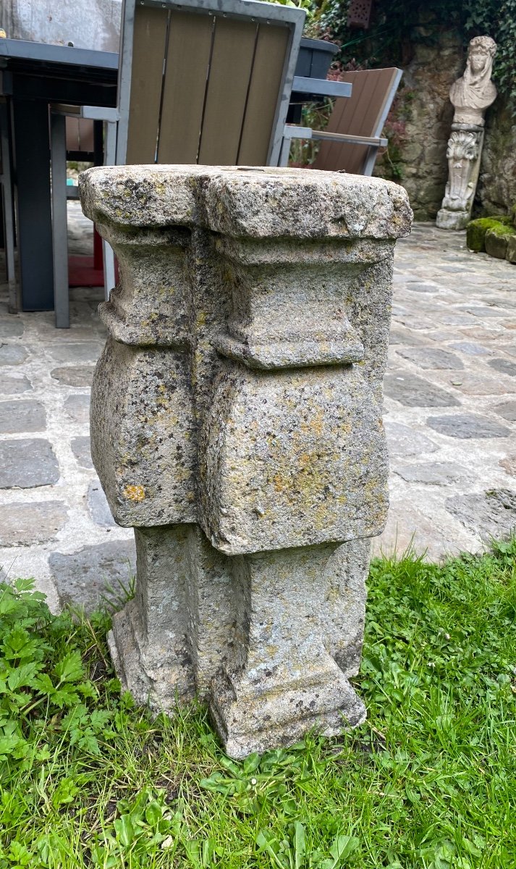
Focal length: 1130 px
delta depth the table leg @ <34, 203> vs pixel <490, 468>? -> roughly 66cm
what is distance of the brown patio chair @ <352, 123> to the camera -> roughly 402cm
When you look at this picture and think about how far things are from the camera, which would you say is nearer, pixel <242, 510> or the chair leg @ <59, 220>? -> pixel <242, 510>
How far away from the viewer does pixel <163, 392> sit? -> roughly 199cm
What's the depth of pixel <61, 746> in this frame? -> roughly 206cm
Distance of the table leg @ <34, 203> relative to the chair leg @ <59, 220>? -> roughly 17cm
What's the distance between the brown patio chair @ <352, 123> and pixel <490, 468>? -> roughly 166cm
